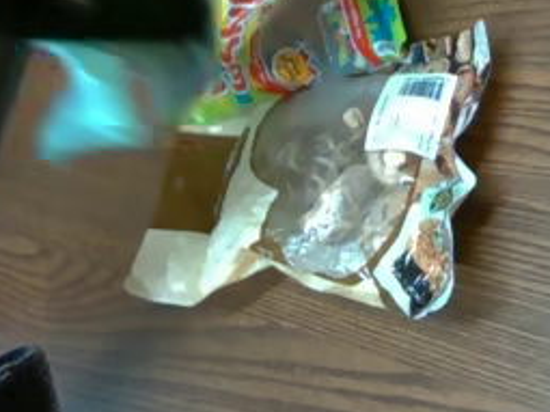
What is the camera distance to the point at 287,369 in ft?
1.347

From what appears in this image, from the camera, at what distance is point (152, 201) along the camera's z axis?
52.2cm

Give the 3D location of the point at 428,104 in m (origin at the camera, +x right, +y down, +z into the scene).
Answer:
(0.077, -0.051, 0.342)

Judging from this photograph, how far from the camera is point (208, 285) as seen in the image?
0.425 meters

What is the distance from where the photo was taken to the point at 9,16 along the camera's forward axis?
9.36 inches

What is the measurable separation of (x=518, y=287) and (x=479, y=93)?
9.7 centimetres

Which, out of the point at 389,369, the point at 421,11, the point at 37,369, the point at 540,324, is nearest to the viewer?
the point at 37,369

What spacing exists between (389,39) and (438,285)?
14.2 cm

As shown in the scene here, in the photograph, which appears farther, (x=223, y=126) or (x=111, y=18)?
(x=223, y=126)

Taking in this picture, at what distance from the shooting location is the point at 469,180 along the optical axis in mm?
320

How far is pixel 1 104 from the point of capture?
679 millimetres

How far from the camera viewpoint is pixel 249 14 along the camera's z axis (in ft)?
1.452

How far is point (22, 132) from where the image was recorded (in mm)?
662

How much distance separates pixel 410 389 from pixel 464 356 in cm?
3.4

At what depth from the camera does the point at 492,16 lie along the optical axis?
36.1 centimetres

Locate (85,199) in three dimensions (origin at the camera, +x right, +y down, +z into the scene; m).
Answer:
(-0.145, -0.007, 0.578)

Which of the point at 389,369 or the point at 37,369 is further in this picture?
the point at 389,369

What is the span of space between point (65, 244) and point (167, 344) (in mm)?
148

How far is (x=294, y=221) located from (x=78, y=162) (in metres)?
0.269

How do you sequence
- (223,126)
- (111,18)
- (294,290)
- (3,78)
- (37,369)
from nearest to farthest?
(37,369)
(111,18)
(294,290)
(223,126)
(3,78)

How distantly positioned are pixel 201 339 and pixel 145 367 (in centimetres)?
5.4

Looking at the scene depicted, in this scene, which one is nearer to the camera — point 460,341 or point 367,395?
point 460,341

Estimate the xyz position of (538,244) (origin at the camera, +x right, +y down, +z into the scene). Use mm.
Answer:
(125, 19, 323)
